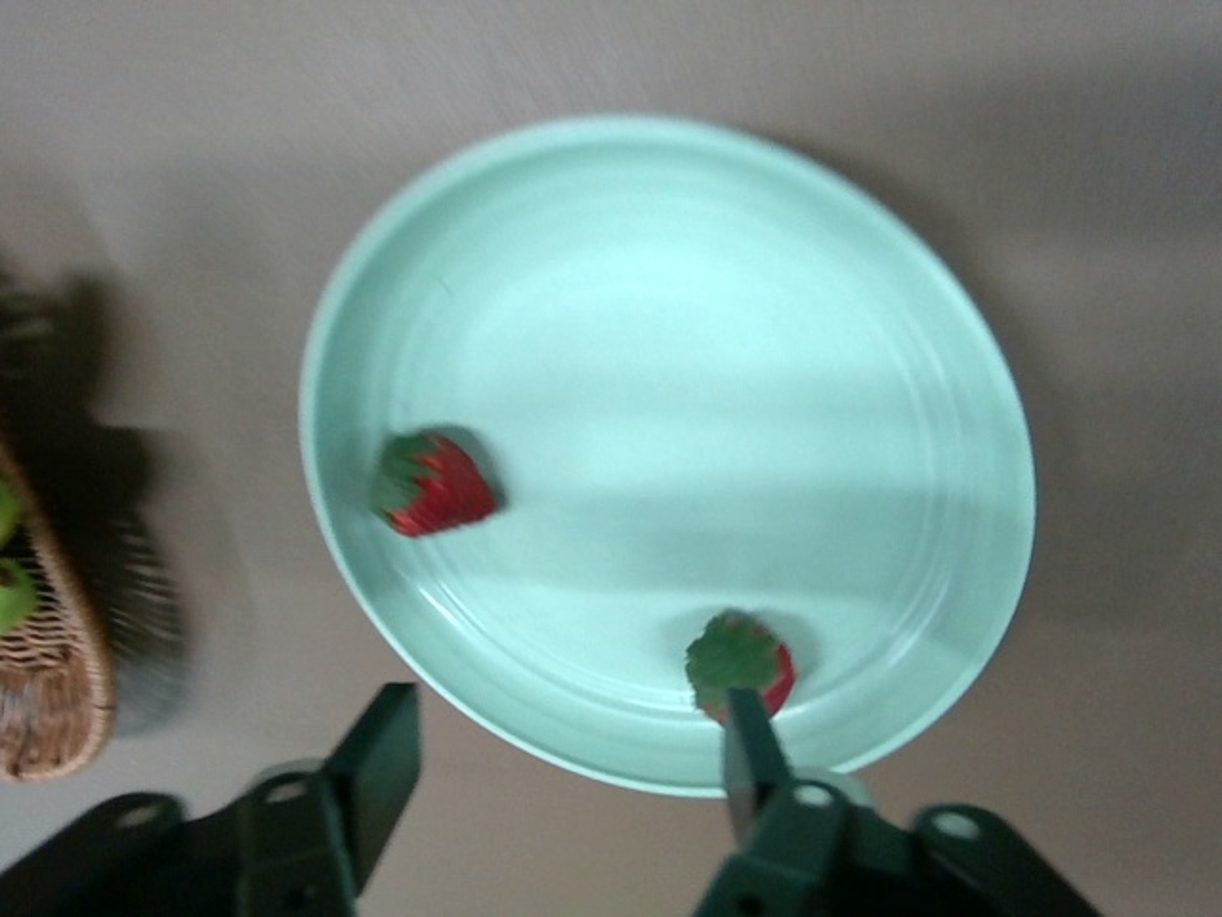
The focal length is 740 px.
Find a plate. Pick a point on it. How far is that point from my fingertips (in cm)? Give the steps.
Where the fingertips would meet: at (570, 746), depth: about 16.4 cm
Plate: at (732, 396), depth: about 19.9 cm
Forward = object depth - fingertip depth = 19.9 - 16.4 = 3.5 cm
Right of the fingertips: about 4.1 cm
Down from the fingertips: about -8.1 cm
Total distance = sqrt(forward^2 + right^2 + down^2) = sqrt(3.5^2 + 4.1^2 + (-8.1)^2) = 9.7 cm
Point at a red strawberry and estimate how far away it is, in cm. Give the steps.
Position in the image: (430, 488)
Edges: (376, 495), (477, 468)
Size in the image = sqrt((477 - 376)^2 + (495 - 468)^2) = 105 px
Real size: about 3.1 cm
Depth = focal length * real size / size in the image = 740 * 3.1 / 105 = 21.8 cm
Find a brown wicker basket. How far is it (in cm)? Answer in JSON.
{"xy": [58, 673], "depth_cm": 34.6}
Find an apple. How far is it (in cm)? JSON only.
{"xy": [20, 593], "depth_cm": 27.3}
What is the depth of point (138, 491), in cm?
28.8
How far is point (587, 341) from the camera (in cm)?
20.4
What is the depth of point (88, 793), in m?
0.409
